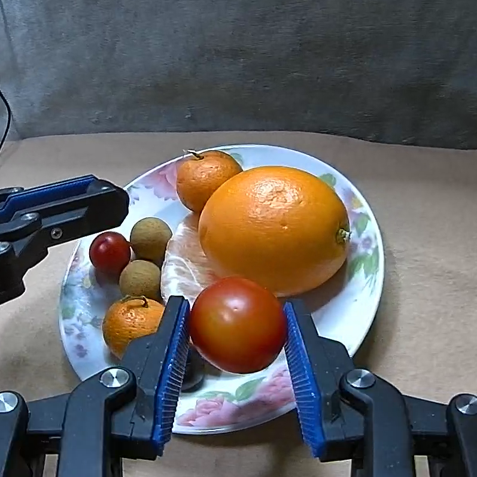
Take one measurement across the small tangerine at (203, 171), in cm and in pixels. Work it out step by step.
Real size: about 3.9 cm
Edge pixels: (178, 198), (224, 151)
Size in the image = sqrt((224 - 178)^2 + (198 - 151)^2) = 66 px
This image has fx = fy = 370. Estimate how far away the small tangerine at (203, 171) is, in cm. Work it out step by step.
Distance from the camera = focal length * real size / size in the image = 370 * 3.9 / 66 = 21.9 cm
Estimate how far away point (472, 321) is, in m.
0.156
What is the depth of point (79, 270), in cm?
21.0
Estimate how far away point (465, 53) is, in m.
0.180
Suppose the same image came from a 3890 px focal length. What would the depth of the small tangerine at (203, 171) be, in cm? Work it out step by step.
Distance from the camera = focal length * real size / size in the image = 3890 * 3.9 / 66 = 229.9 cm
